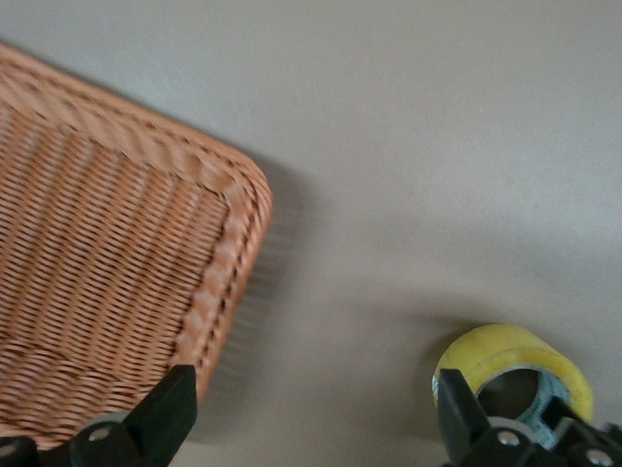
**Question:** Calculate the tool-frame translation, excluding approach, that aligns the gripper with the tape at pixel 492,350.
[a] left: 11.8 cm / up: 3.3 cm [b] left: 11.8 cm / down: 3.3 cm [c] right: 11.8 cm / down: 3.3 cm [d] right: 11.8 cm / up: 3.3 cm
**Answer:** [c] right: 11.8 cm / down: 3.3 cm

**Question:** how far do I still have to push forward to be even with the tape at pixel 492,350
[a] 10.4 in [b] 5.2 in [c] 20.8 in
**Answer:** [b] 5.2 in

